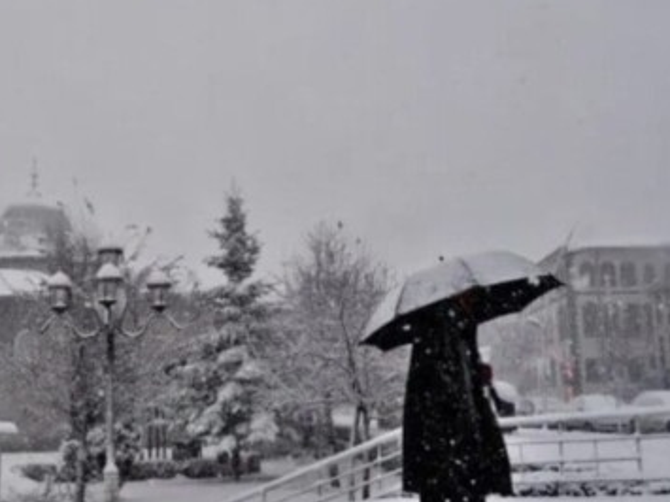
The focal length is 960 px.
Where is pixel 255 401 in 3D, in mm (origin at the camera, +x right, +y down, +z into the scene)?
(-2346, 4448, 28465)

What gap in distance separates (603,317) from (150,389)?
154 feet

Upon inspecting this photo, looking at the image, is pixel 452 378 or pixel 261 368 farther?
pixel 261 368

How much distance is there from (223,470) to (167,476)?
5.69 ft

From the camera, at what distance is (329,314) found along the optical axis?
2799cm

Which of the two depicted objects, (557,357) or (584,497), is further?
(557,357)

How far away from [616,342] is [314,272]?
42.1m

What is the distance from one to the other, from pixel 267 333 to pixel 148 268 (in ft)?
14.8

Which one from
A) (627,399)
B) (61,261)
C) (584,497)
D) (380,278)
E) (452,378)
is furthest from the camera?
(627,399)

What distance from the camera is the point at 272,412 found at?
28.9 metres

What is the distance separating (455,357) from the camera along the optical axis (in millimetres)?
6864

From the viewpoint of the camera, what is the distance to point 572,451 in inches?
762

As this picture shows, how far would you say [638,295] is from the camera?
70.8 meters

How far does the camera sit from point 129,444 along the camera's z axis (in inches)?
1081

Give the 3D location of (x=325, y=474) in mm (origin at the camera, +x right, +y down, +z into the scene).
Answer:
(-240, 5333, 23117)

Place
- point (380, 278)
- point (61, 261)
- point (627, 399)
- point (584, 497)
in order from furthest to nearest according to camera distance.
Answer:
point (627, 399)
point (380, 278)
point (61, 261)
point (584, 497)

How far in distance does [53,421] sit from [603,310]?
49.1 meters

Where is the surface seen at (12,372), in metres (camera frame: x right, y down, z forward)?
(-9.54, 3.62, 27.54)

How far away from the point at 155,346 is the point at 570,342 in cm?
4581

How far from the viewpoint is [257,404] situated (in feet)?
93.4

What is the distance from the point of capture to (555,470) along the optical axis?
14902 mm

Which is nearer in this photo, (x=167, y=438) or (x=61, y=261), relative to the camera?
(x=61, y=261)

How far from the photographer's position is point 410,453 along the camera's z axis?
678 centimetres
